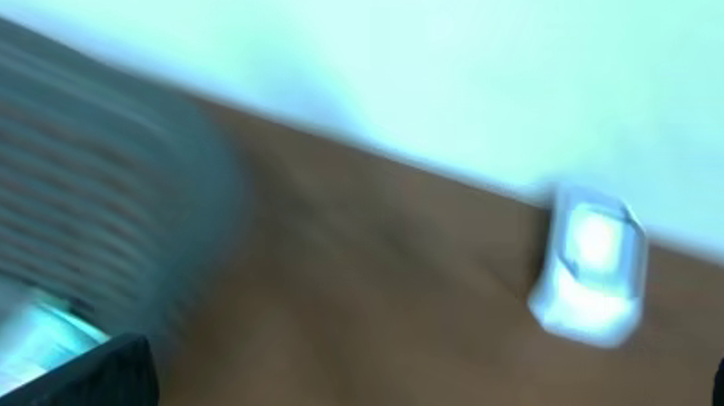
the grey basket at (42, 169) L/R: left
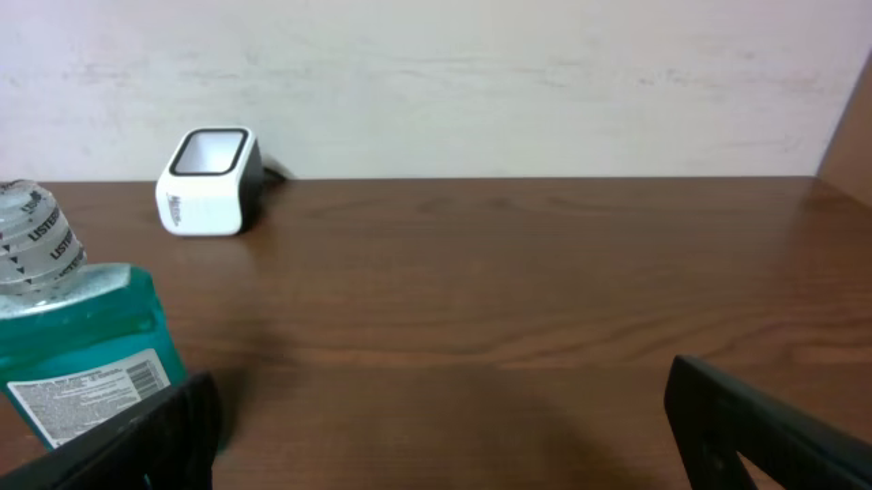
the teal mouthwash bottle at (89, 355) L/R: left
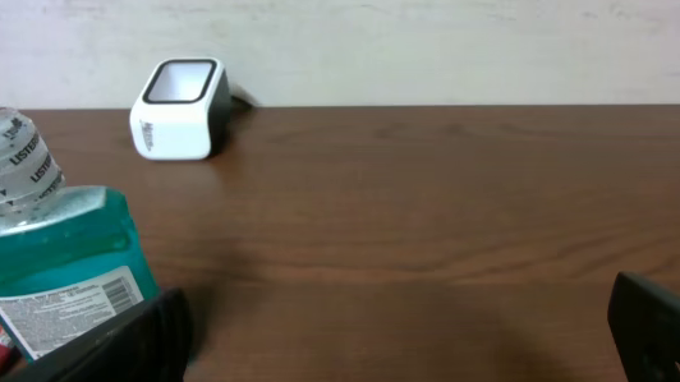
the teal mouthwash bottle at (68, 275) L/R: left
